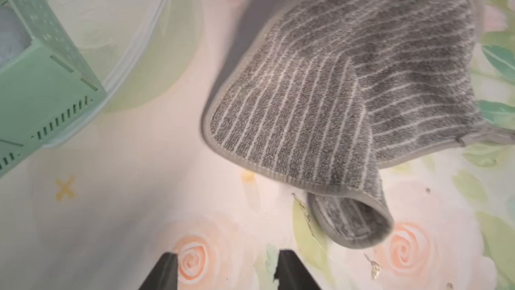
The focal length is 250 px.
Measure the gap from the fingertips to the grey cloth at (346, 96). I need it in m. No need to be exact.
~0.18 m
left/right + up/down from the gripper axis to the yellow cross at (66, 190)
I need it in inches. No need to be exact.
6 in to the left / 3 in down
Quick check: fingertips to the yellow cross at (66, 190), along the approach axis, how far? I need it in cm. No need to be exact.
~11 cm
